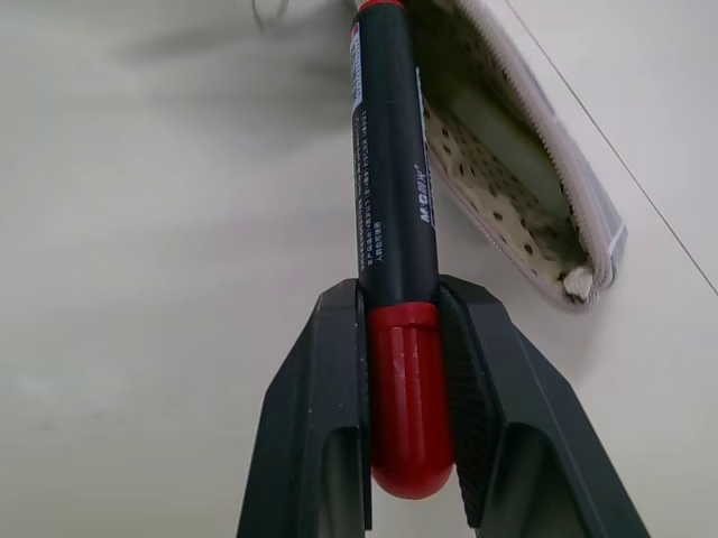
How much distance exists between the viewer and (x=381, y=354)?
81 mm

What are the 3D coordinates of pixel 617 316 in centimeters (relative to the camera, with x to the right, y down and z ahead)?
(11.3, 2.1, 18.8)

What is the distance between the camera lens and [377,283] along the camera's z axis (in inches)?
3.50

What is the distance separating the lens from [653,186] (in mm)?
256

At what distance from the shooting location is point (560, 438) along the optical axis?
5.8 cm

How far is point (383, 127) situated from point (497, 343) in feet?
0.190

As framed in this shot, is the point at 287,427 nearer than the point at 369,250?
Yes

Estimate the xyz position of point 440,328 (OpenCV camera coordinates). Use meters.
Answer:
(0.016, 0.012, 0.084)

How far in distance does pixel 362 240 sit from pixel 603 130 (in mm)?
246

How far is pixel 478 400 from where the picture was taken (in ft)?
0.214

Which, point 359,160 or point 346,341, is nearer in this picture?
point 346,341

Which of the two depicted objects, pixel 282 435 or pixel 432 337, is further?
pixel 432 337

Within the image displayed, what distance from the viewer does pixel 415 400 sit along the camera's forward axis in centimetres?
7.8

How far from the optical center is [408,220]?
0.094 m

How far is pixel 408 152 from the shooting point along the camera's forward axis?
0.101 meters

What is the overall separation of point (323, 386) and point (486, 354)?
0.025 m

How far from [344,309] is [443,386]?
0.023 meters
